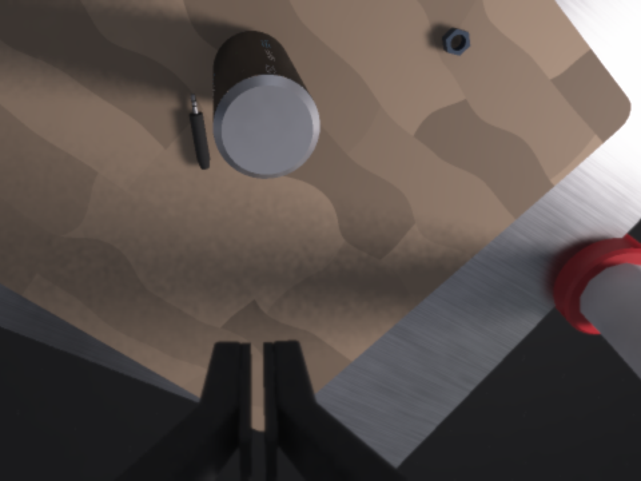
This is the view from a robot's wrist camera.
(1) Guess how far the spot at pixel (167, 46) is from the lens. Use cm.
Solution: 38.0
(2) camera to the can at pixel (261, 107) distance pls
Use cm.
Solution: 27.5
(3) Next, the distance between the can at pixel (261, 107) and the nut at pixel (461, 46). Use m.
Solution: 0.197
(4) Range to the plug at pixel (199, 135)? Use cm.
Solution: 40.3
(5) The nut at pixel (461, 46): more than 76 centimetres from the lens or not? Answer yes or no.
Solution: no
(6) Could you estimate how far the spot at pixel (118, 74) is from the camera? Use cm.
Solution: 38.3
